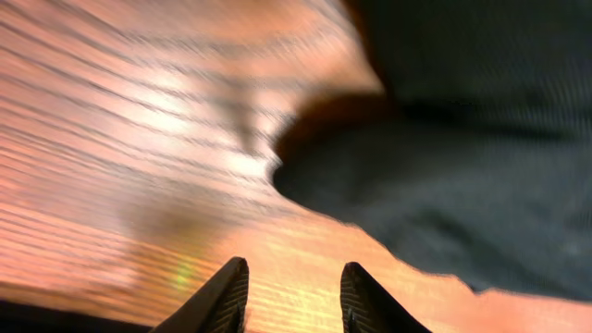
What is the lateral distance, with direction, from the gripper tips to the dark fabric located at (459,181) (millimeters)? Return JSON. Use signs: + is left.
Answer:
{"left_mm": -58}
What is the up/down distance the TCP must travel in the tool frame to align with the dark fabric located at (459,181) (millimeters)? Return JSON. Count down as positive.
Answer:
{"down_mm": -21}
How far to go forward till I'm level with the dark fabric located at (459,181) (millimeters)? Return JSON.
Answer:
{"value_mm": 22}
